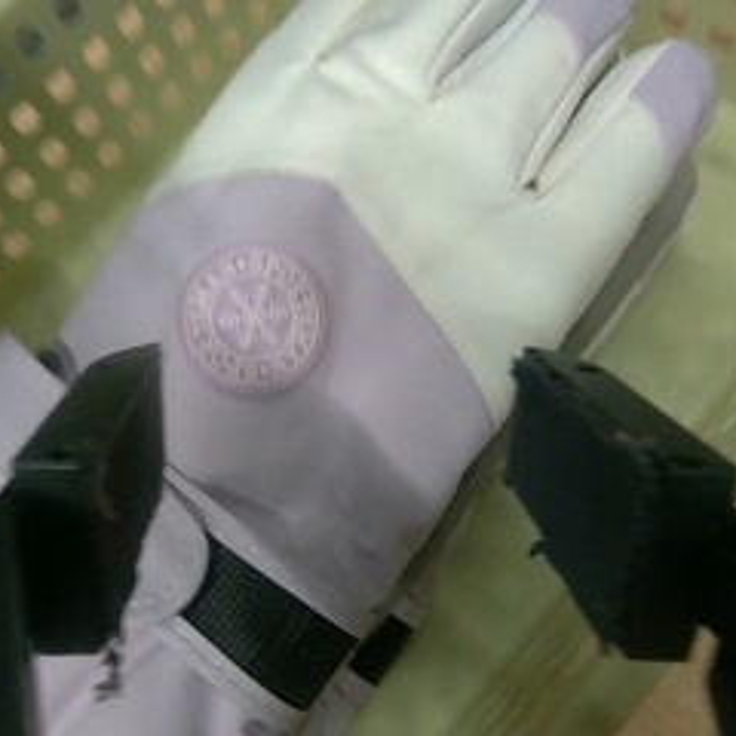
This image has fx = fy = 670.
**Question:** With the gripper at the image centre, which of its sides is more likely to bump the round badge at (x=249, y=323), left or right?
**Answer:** left

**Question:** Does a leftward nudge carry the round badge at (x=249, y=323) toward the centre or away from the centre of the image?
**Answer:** away from the centre

